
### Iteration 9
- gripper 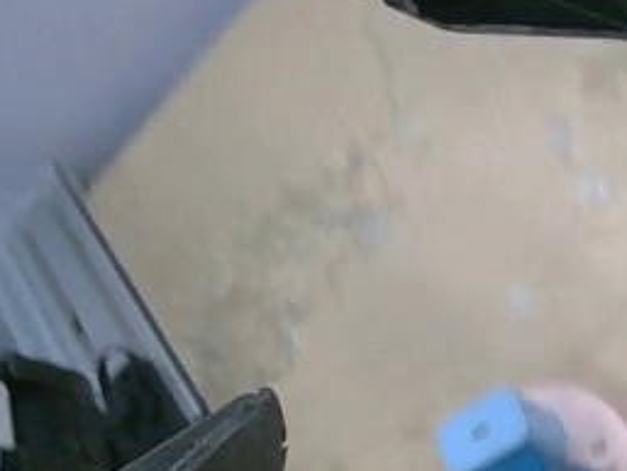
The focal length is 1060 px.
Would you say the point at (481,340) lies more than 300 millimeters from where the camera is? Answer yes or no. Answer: yes
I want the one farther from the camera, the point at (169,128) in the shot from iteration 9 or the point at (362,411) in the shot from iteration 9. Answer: the point at (169,128) in the shot from iteration 9
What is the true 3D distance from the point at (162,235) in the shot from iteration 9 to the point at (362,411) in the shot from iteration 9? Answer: 219 millimeters

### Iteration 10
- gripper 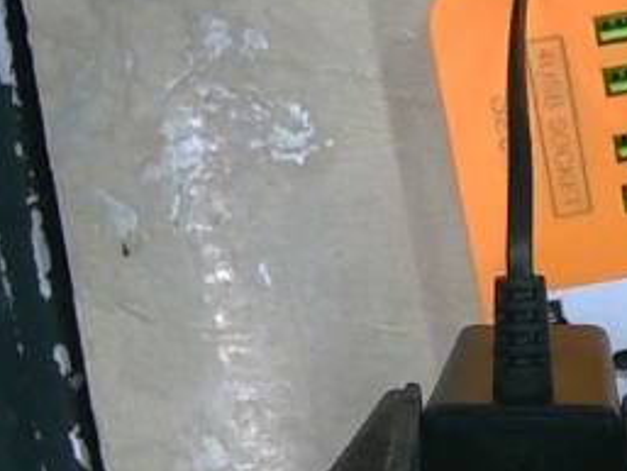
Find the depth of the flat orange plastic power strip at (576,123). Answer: 190 millimeters
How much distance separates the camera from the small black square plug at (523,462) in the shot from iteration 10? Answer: 127 millimeters
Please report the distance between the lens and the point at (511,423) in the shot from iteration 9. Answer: 443 millimeters
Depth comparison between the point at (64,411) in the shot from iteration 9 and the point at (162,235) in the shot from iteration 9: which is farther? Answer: the point at (162,235) in the shot from iteration 9
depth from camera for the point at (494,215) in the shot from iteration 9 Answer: 575 millimeters
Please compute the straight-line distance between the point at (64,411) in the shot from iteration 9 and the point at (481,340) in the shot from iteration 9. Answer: 212 millimeters
